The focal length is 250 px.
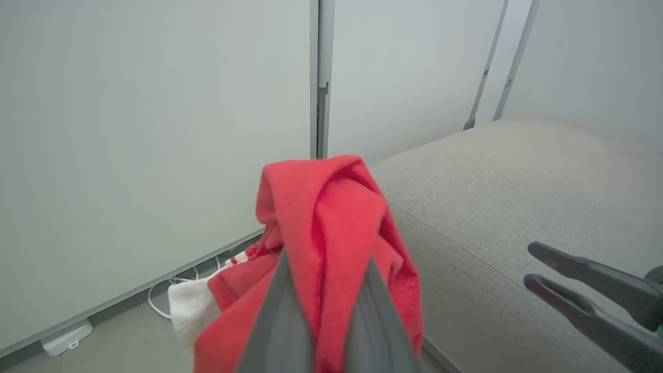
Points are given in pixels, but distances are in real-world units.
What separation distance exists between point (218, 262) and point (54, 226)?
1.300 ft

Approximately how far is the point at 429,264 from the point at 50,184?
69.4 cm

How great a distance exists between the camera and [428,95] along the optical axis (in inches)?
42.93

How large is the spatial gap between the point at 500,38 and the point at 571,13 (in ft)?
0.941

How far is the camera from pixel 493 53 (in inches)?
49.79

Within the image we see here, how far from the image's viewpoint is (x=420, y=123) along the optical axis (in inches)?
45.34

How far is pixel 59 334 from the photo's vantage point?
537 mm

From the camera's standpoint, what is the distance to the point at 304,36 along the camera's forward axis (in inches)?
24.83

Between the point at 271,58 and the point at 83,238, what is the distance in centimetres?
56.3

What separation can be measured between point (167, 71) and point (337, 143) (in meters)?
0.527

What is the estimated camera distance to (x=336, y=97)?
77.9 centimetres

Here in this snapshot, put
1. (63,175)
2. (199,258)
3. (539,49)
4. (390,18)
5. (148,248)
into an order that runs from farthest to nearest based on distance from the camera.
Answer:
(539,49), (390,18), (199,258), (148,248), (63,175)

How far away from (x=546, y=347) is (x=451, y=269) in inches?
5.81

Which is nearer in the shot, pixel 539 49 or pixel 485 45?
pixel 539 49

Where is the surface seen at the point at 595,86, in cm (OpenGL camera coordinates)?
(107.9, 38.3, -97.2)

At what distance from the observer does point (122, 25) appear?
0.408m

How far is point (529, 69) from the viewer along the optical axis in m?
1.162

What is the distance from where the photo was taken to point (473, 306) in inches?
15.15

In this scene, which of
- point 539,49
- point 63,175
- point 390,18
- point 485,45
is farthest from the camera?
point 485,45

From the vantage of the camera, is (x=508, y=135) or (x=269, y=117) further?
(x=508, y=135)

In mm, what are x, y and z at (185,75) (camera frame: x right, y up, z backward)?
(-296, 210, -500)

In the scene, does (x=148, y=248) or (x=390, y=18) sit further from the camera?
(x=390, y=18)

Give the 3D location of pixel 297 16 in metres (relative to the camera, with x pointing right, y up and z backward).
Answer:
(-0.082, 0.394, -0.598)
